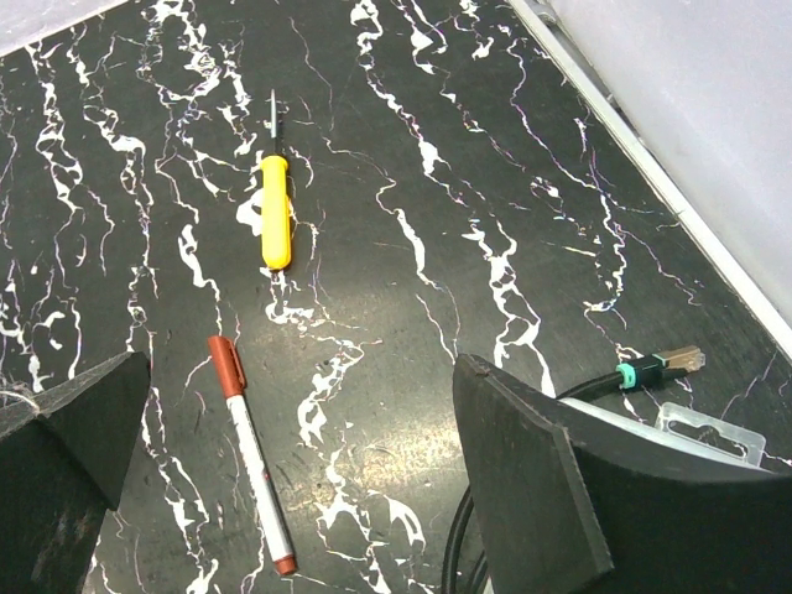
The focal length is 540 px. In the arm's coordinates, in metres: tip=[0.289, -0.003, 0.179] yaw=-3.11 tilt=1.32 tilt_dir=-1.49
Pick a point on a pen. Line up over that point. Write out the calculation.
Pen: at (224, 352)
Where the gripper would land: (376, 460)
Error right in the image ~ -0.088 m
Error up in the image ~ 0.067 m
Image right, in the arm's axes = (cos(yaw), sin(yaw)) = (cos(-3.11), sin(-3.11)) = (-1.000, -0.032)
Image up, in the arm's axes = (-sin(yaw), cos(yaw)) = (0.032, -1.000)
Move = error right * image right + error up * image up = -0.088 * (-1.000, -0.032) + 0.067 * (0.032, -1.000) = (0.090, -0.064) m
New position = tip + move = (0.289, -0.003) + (0.090, -0.064) = (0.379, -0.067) m
Length of the move = sqrt(0.090**2 + (-0.064)**2) = 0.110 m
Already lined up (within 0.02 m)? 0.110 >= 0.02, so no
